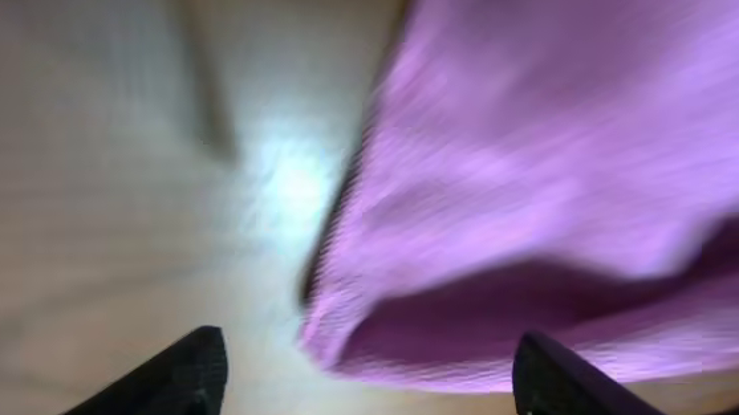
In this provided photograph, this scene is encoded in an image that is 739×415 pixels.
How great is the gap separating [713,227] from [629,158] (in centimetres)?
5.8

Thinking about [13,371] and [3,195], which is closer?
[3,195]

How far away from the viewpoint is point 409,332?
173 millimetres

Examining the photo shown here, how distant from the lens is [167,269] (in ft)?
0.457

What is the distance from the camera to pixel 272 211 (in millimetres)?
132

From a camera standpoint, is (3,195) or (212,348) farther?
(3,195)

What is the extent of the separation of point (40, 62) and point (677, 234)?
207 millimetres

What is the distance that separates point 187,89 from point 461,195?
85mm

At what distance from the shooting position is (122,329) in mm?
153

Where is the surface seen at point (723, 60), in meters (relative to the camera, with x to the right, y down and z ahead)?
(0.101, -0.042, 0.121)

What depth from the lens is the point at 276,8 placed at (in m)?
0.097

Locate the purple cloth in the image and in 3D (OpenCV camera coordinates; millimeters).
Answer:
[561,157], at (59, -16, 132)

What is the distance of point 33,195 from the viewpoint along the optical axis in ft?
0.379

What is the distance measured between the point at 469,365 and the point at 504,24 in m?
0.131

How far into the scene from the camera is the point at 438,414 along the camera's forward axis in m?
0.228

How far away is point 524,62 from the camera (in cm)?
11.3

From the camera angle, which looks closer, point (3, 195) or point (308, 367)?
point (3, 195)

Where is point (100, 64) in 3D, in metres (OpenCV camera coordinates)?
(-0.063, -0.033, 0.098)
